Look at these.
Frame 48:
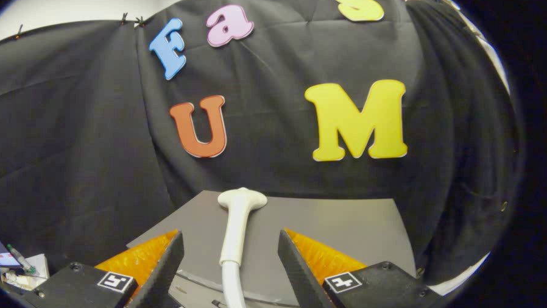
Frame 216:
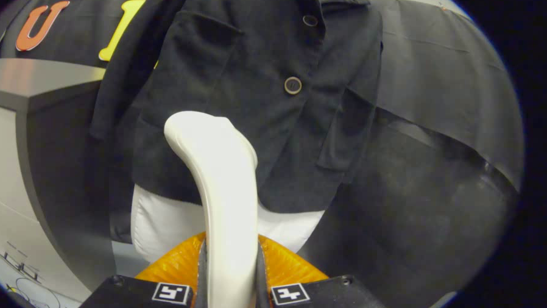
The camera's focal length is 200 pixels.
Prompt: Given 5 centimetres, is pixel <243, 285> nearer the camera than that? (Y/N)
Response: N

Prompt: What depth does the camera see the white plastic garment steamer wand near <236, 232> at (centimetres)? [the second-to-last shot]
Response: 30.2 centimetres

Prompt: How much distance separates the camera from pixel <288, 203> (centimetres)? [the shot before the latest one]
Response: 46.1 centimetres

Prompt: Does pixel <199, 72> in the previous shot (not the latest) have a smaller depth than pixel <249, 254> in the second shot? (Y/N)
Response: N

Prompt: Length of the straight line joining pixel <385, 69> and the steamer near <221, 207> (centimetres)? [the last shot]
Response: 69.9 centimetres

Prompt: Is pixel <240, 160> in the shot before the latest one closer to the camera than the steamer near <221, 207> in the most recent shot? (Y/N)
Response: N

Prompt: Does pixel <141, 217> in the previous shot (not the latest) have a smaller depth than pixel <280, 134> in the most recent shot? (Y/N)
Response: N

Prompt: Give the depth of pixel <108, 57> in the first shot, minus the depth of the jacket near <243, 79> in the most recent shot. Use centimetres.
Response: 39.6 centimetres

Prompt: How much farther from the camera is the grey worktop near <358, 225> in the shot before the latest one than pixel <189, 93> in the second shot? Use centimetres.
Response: 16.6 centimetres

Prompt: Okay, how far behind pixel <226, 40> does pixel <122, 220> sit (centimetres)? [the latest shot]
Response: 54.0 centimetres

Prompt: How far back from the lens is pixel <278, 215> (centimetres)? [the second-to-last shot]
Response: 41.3 centimetres

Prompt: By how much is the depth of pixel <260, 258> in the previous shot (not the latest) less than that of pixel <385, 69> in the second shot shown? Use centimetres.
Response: 24.3 centimetres

